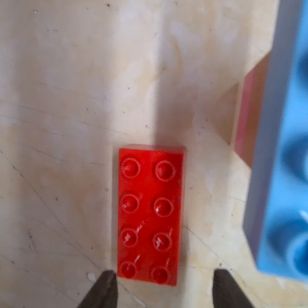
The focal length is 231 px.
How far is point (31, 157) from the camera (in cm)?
14.1
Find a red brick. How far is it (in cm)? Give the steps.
Position in the image: (147, 216)
Opposite edges: (144, 281), (152, 145)
Span in the image = √((152 - 144)² + (281 - 145)²) = 136 px
Physical span ≈ 6.5 cm
Distance = focal length · physical span / span in the image = 231 · 6.5 / 136 = 11.0 cm
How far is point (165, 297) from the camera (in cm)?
13.8
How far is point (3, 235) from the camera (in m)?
0.152
